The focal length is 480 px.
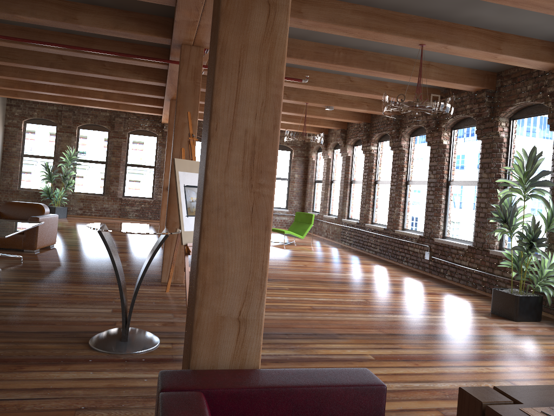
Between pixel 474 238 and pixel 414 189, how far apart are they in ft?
7.69

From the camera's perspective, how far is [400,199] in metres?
10.1

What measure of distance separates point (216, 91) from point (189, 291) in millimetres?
875

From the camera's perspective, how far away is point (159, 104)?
11799mm

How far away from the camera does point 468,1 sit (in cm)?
490

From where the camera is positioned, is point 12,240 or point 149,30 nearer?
point 149,30

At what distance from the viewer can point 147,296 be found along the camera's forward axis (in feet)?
17.6

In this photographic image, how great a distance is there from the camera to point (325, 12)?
511cm

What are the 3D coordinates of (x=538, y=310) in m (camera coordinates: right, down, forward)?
(3.14, 1.50, 5.75)

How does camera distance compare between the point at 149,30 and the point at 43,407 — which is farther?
the point at 149,30

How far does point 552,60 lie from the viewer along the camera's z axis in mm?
5836

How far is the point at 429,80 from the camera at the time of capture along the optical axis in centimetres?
711

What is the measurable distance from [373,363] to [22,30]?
666 cm

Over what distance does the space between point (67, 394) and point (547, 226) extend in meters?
5.33

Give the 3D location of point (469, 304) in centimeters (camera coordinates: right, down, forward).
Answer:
(259, 159, 642)

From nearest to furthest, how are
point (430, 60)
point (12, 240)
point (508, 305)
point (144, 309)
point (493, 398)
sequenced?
point (493, 398), point (144, 309), point (508, 305), point (430, 60), point (12, 240)

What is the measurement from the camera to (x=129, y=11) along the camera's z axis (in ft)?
19.7

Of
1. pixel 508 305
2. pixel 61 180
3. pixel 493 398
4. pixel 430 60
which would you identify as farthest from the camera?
pixel 61 180

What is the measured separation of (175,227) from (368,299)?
2664mm

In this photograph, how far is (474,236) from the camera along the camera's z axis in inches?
303

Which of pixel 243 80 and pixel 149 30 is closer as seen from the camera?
pixel 243 80

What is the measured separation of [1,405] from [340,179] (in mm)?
11729

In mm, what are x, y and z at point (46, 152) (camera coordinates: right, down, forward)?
(-6954, -1004, 14444)
